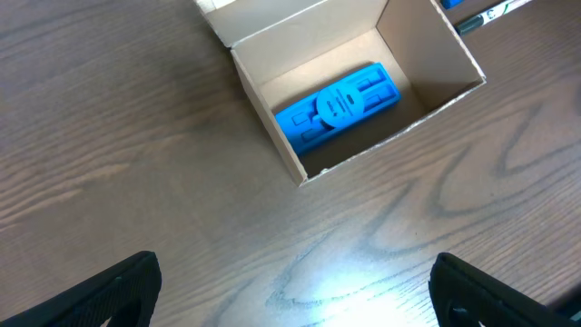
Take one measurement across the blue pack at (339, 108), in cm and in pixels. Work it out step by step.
Physical span ≈ 5.2 cm
Edges: (327, 87), (349, 126)
Span in the image = sqrt((349 - 327)^2 + (126 - 87)^2) = 45 px
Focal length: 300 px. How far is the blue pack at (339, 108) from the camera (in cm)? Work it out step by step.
Distance from the camera = focal length * physical span / span in the image = 300 * 5.2 / 45 = 34.7 cm
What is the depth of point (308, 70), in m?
0.366
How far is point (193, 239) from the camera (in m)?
0.333
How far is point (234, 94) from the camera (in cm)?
35.9
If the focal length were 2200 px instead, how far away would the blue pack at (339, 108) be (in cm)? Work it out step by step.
Distance from the camera = focal length * physical span / span in the image = 2200 * 5.2 / 45 = 254.2 cm
